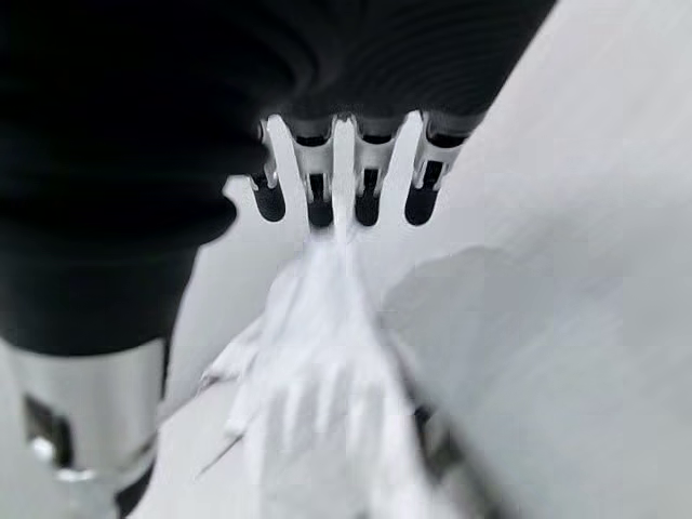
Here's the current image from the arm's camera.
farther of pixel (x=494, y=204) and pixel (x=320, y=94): pixel (x=494, y=204)
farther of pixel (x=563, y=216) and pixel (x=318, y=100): pixel (x=563, y=216)
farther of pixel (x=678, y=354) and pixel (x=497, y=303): pixel (x=497, y=303)
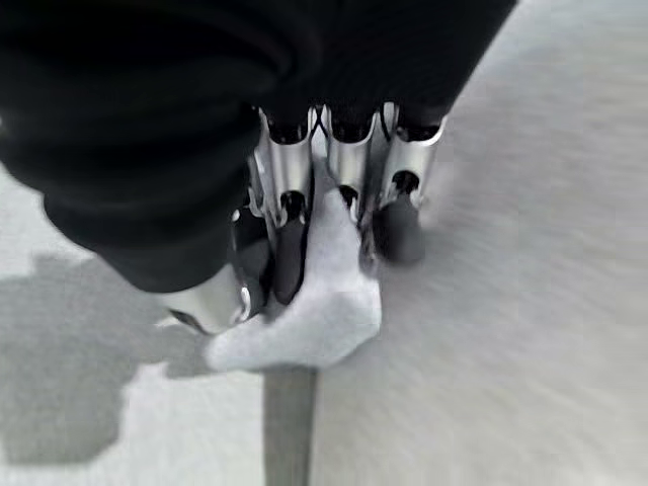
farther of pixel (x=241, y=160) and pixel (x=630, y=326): pixel (x=630, y=326)
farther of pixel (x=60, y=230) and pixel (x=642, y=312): pixel (x=642, y=312)
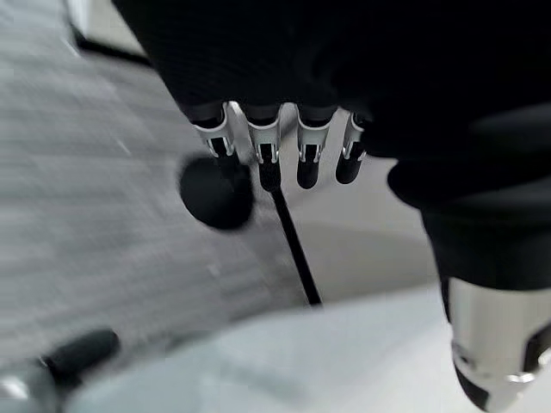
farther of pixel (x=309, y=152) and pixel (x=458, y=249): pixel (x=309, y=152)
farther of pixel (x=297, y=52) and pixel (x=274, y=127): pixel (x=274, y=127)
